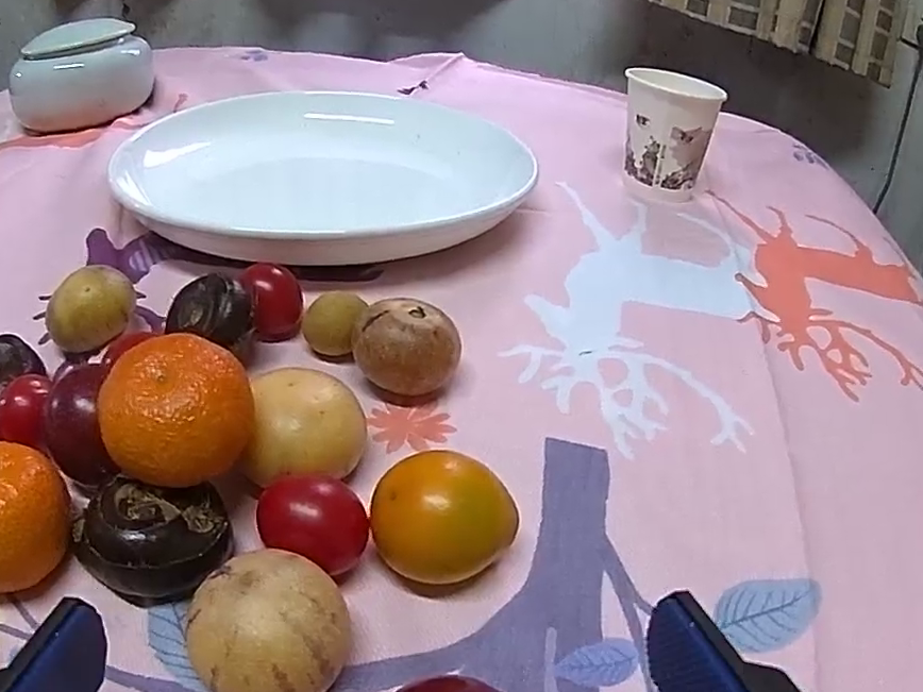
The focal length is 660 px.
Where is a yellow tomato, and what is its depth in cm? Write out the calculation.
Location: (442, 515)
Endpoints: (389, 567), (488, 468)
Apparent size = sqrt((488 - 389)**2 + (567 - 468)**2) = 140 px
Physical size ~ 3.9 cm
Depth = focal length * physical size / apparent size = 660 * 3.9 / 140 = 18.4 cm
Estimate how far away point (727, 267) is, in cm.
33.0
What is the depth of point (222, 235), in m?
0.279
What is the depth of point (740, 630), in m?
0.171
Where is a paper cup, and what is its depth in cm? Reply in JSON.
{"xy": [673, 111], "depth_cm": 36.0}
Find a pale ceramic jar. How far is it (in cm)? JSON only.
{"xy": [82, 72], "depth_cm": 45.7}
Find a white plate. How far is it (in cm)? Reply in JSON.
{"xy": [319, 179], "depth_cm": 39.2}
